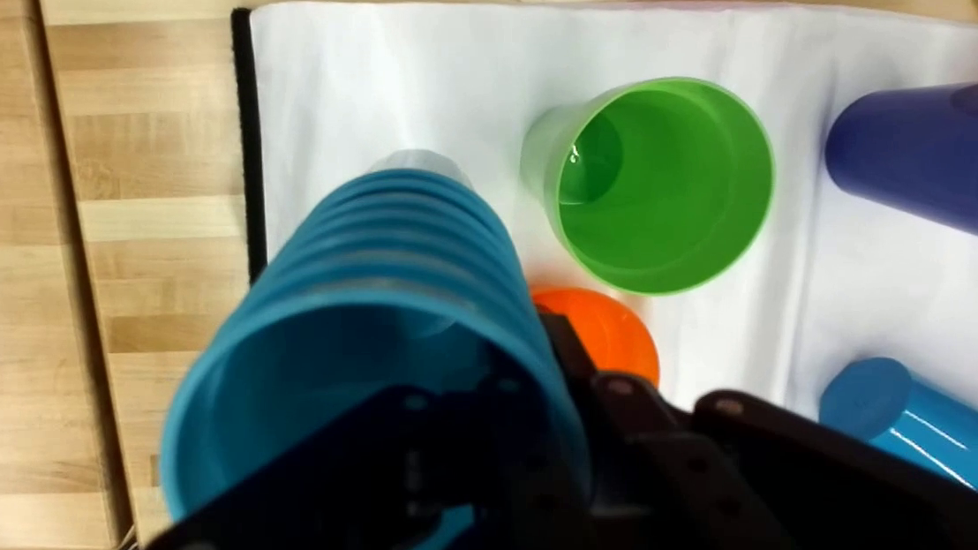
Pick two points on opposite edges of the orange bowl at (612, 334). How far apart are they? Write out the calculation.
Actual span: about 8.6 cm
Opposite edges: (565, 287), (658, 384)
Span in the image = sqrt((658 - 565)^2 + (384 - 287)^2) = 134 px
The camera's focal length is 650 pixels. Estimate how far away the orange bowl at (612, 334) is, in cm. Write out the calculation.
Depth = focal length * actual span / span in the image = 650 * 8.6 / 134 = 41.7 cm
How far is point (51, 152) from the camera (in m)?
0.410
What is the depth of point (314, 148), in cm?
40.5
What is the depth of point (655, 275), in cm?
29.1
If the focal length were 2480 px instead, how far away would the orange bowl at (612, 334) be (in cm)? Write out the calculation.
Depth = focal length * actual span / span in the image = 2480 * 8.6 / 134 = 159.2 cm
